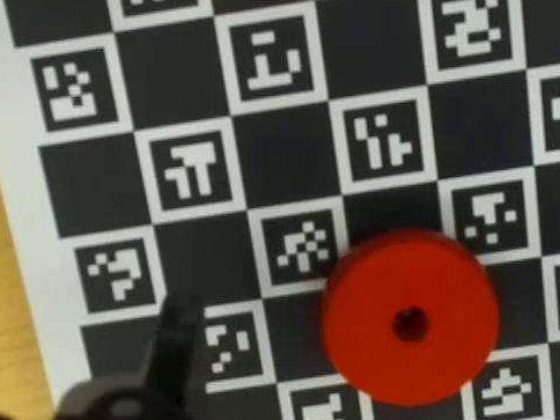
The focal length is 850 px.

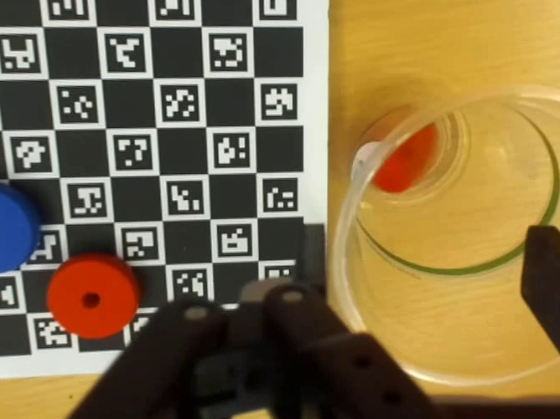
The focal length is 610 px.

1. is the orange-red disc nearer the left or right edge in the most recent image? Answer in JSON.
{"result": "left"}
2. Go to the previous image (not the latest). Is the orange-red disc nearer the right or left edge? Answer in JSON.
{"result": "right"}
